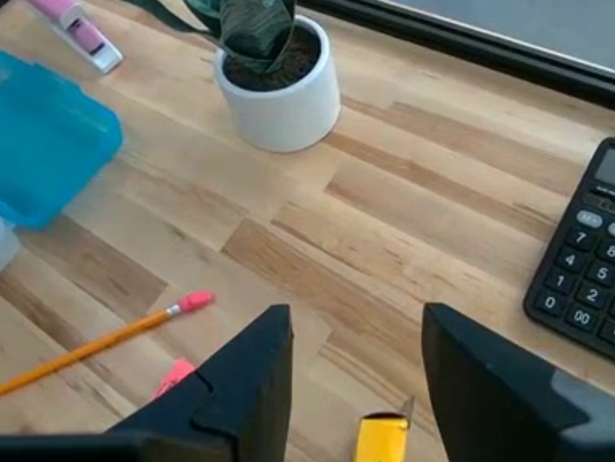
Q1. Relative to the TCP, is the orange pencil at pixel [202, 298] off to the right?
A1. No

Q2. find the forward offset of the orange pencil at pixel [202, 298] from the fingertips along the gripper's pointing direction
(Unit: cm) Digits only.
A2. 27.4

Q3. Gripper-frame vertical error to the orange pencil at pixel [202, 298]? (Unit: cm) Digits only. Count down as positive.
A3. 13.5

